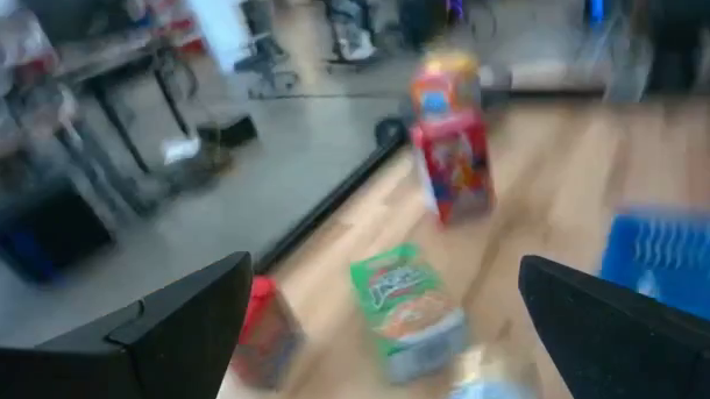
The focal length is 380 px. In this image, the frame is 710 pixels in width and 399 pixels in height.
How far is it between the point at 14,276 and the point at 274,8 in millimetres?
3364

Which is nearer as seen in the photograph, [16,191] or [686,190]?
[686,190]

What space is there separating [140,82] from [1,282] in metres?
1.763

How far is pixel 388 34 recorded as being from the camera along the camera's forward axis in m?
4.040

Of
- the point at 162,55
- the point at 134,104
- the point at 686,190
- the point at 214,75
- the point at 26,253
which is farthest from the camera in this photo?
the point at 214,75

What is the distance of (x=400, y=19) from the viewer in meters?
3.923

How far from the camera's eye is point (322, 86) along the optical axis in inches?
171.61

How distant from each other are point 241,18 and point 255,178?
6.559ft

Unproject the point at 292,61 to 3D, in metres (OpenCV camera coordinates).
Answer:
(-0.731, -1.621, 4.414)

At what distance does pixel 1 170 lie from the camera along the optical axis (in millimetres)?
2369

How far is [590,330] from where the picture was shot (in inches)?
3.15

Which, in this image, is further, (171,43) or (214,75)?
(214,75)

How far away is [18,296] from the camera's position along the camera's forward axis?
2525mm

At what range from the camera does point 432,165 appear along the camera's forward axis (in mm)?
434

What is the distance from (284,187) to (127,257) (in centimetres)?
118.1

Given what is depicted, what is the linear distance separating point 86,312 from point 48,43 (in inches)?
68.21

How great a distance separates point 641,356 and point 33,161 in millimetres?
3272

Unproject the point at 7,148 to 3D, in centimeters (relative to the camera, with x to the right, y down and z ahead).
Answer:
(-220.2, -32.4, 235.8)

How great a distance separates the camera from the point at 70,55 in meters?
2.506

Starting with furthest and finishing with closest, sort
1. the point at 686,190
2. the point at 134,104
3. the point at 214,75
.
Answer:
the point at 214,75
the point at 134,104
the point at 686,190

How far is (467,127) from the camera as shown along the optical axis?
1.385 feet

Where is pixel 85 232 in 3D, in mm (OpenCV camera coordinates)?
(-1822, 221, 2515)

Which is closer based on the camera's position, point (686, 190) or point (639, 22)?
point (686, 190)
